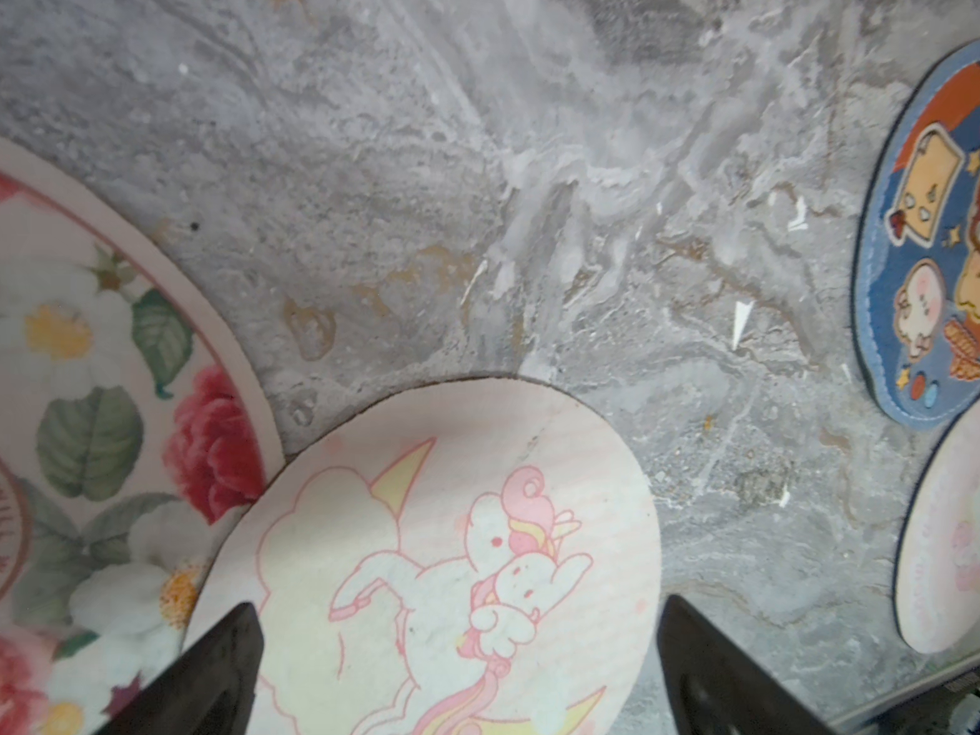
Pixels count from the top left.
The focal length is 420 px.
How far do the arm's fingertips sit from the rose coaster at pixel column 77, row 451? Use cm. Round it. I estimate 10 cm.
Do the fingers need to come up or go down in the wrist cam's view to aim at the blue coaster at pixel column 955, row 230? It's up.
Does the end effector need a leftward or rightward shift to align with the blue coaster at pixel column 955, row 230? Right, as far as I can tell.
How far am I from the pale pink moon-print coaster at pixel column 443, row 560, measured at the fingertips? Use cm. Round it. That's about 5 cm.
Depth reading at the blue coaster at pixel column 955, row 230? Use cm. Round it. 22 cm from the camera.
